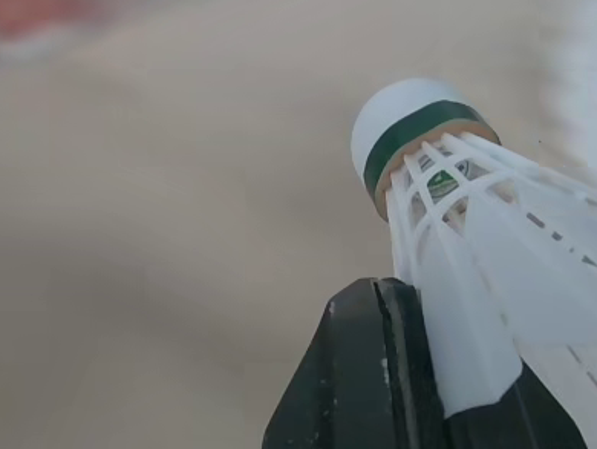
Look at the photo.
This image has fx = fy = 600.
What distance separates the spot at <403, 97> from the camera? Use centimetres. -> 11.8 cm
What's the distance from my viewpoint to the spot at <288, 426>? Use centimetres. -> 6.4 cm
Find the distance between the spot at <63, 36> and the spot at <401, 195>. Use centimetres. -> 24.0 cm
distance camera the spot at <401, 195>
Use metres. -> 0.105 m
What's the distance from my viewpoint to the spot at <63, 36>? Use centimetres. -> 29.0 cm
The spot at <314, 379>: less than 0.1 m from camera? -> yes
